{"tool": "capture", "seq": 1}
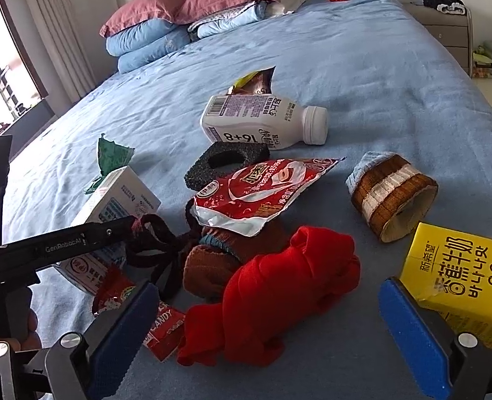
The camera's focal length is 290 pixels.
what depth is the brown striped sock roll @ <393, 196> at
roughly 6.2 inches
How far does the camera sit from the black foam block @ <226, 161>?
roughly 11.7 inches
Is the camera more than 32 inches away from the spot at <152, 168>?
no
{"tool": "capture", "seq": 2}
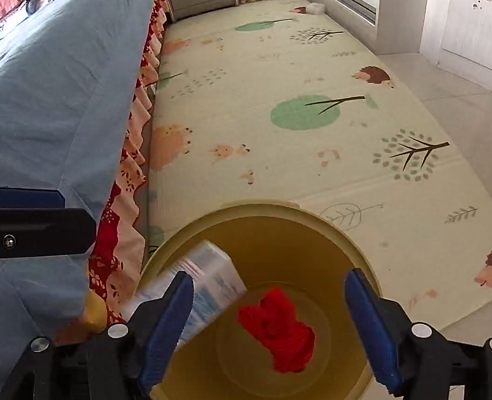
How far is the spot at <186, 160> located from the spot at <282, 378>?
roughly 23.3 inches
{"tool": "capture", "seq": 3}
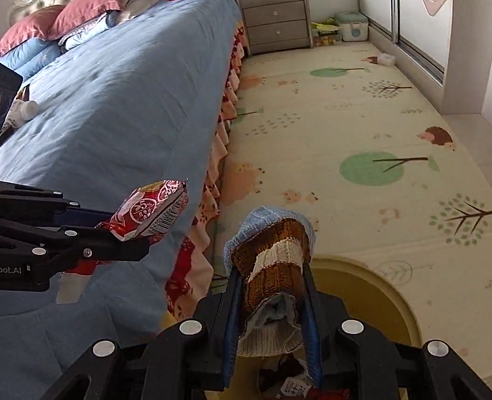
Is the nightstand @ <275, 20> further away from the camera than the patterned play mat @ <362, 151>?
yes
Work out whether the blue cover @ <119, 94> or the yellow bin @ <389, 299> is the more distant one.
the blue cover
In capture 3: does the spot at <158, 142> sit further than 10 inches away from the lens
yes
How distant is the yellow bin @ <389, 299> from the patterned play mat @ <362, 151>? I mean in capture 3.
roughly 26.2 inches
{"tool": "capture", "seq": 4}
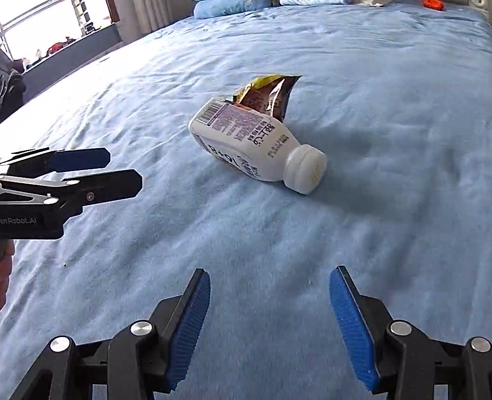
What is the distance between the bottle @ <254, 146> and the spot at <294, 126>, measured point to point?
roughly 4.2 inches
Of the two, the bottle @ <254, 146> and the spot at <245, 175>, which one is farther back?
the spot at <245, 175>
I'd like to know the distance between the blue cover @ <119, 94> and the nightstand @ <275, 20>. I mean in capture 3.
roughly 58.8 inches
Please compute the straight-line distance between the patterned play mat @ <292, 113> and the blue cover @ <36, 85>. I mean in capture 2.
roughly 26.7 inches
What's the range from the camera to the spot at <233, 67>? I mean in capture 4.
roughly 21.4 inches
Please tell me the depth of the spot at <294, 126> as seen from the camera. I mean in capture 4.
roughly 12.6 inches
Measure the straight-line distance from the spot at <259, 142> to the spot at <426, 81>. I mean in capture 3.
roughly 31.9 inches
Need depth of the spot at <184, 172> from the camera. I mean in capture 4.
roughly 11.7 inches
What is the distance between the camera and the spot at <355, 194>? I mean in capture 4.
roughly 8.9 inches
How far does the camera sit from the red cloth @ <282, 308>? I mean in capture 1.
roughly 5.0 inches
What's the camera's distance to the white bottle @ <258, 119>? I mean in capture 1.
roughly 10.9 inches
